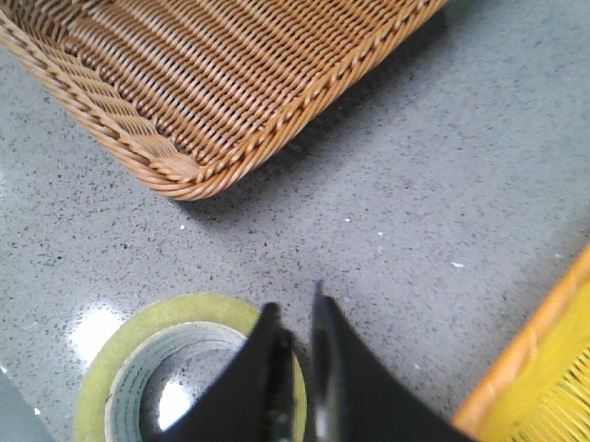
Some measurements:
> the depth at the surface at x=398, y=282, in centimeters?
It's about 29.5 centimeters away.
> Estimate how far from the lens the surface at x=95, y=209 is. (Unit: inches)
I'd estimate 12.1 inches.
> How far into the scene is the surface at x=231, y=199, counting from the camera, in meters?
Around 0.313 meters.
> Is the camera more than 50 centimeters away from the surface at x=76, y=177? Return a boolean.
false
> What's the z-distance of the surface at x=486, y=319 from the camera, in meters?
0.288 meters, roughly.
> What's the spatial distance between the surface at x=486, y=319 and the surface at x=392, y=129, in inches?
I'd say 5.8 inches.
